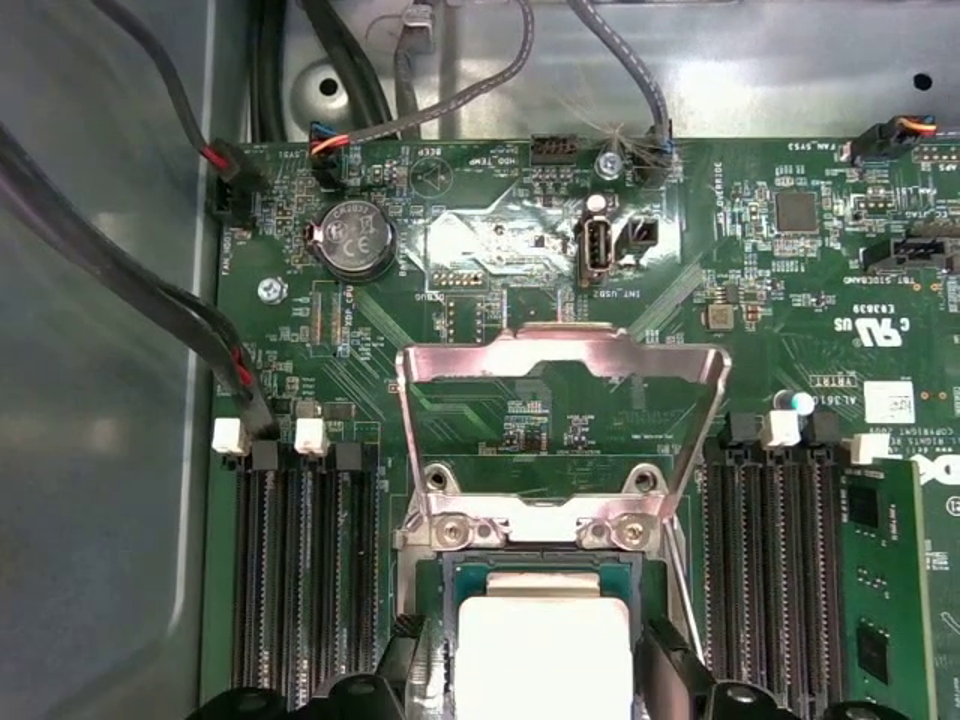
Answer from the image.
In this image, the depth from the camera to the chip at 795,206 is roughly 17cm.
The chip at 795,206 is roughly 1cm across.
